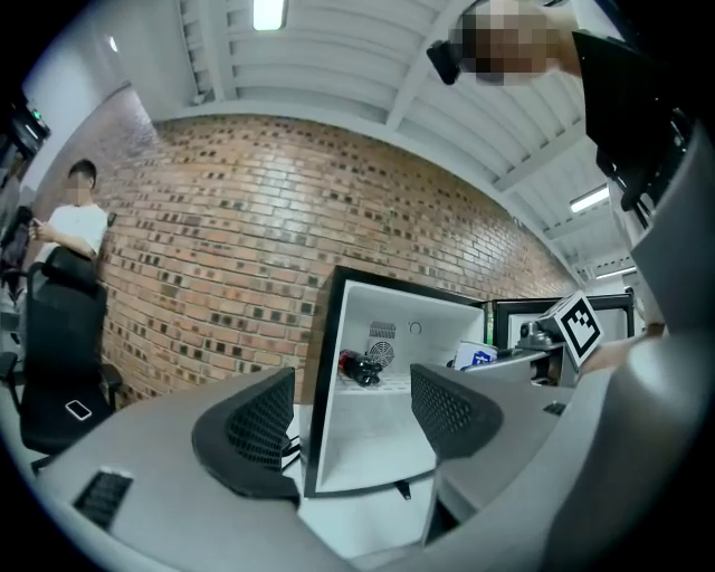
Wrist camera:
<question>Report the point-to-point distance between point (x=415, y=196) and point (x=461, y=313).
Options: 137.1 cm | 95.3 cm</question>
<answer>95.3 cm</answer>
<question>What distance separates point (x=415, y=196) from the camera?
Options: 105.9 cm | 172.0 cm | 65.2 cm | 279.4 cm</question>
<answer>105.9 cm</answer>
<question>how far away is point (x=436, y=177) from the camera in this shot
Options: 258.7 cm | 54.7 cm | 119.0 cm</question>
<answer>119.0 cm</answer>
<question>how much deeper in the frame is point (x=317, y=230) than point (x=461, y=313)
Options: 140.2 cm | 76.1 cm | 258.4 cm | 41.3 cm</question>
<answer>41.3 cm</answer>
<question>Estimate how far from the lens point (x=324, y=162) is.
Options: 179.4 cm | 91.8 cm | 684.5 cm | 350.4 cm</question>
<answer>91.8 cm</answer>
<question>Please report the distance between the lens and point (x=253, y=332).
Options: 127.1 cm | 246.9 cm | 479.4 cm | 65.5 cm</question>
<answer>65.5 cm</answer>
